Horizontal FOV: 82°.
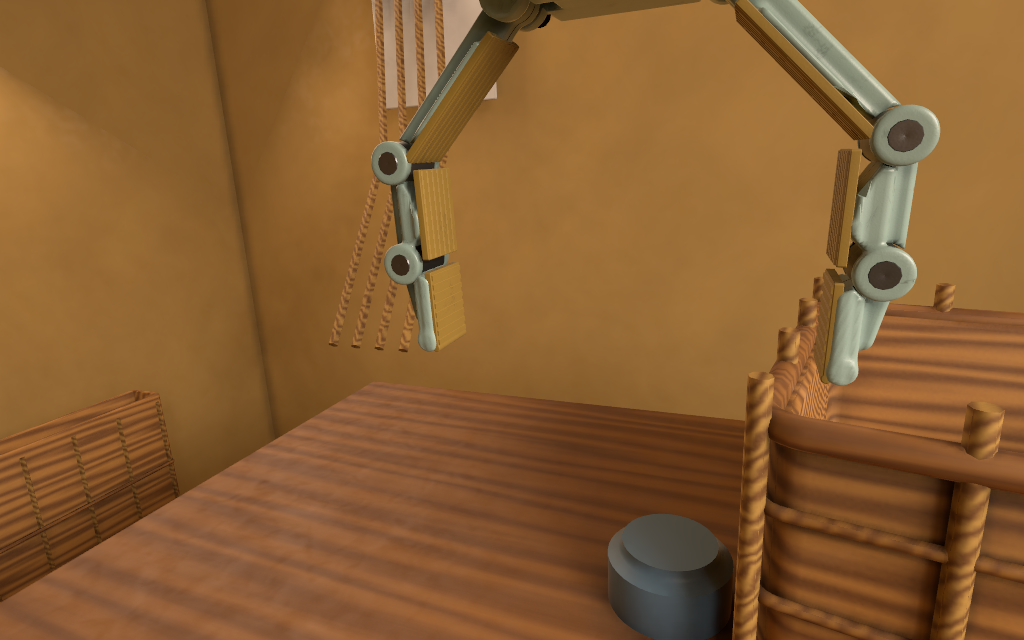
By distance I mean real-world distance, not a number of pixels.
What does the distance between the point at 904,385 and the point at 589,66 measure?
117.7 centimetres

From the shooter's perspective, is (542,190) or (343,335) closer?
(542,190)

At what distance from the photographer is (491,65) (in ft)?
0.885

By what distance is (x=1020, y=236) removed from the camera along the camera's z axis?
1.287 m

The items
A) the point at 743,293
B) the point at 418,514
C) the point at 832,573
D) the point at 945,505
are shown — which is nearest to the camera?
the point at 945,505

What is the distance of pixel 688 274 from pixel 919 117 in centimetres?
140.4

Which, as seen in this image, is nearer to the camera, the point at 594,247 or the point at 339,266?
the point at 594,247

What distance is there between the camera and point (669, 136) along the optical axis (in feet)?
4.920

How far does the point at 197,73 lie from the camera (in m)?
1.901

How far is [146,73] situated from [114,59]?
95mm

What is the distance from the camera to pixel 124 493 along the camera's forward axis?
1.445 metres

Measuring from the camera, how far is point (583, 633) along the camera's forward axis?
0.507 meters

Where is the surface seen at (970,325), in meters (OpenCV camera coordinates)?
(0.460, 0.006, 0.590)

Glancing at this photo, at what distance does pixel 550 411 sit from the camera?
3.181 ft

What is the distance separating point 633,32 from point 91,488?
170.1 cm

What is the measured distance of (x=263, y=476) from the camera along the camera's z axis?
801 millimetres

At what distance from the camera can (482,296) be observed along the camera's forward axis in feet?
5.942

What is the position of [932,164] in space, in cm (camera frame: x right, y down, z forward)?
(93.9, -34.7, 131.3)

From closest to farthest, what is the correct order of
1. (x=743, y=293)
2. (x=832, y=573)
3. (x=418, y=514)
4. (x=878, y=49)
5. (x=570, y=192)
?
(x=832, y=573), (x=418, y=514), (x=878, y=49), (x=743, y=293), (x=570, y=192)

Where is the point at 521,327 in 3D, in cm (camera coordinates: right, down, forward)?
(2.9, 2.3, 178.9)

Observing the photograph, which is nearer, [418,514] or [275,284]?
[418,514]

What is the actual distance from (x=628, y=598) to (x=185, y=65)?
2051 mm

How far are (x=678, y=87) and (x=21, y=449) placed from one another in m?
1.690
